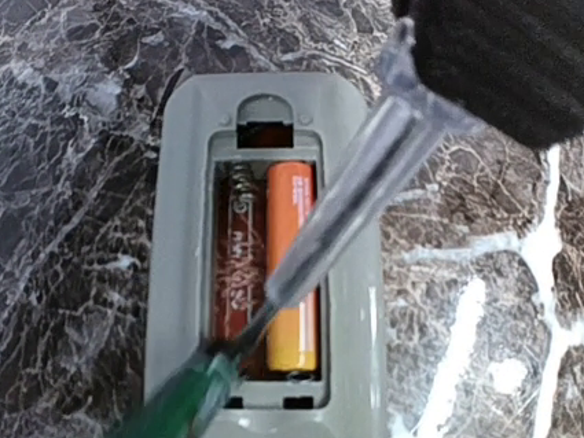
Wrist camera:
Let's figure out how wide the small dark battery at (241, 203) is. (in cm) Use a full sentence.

Edge to edge, the small dark battery at (241, 203) spans 1.0 centimetres.

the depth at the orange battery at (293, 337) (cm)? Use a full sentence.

From where the picture was taken, the orange battery at (293, 337) is about 8.7 centimetres away.

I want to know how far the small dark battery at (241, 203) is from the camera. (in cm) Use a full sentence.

The range from the camera to the small dark battery at (241, 203) is 9.9 centimetres.

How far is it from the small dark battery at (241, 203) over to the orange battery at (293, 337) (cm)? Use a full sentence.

Measured in 3D, the distance from the small dark battery at (241, 203) to the orange battery at (293, 337) is 3.0 centimetres.

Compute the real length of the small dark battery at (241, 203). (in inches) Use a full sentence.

The longest visible dimension of the small dark battery at (241, 203) is 1.4 inches.

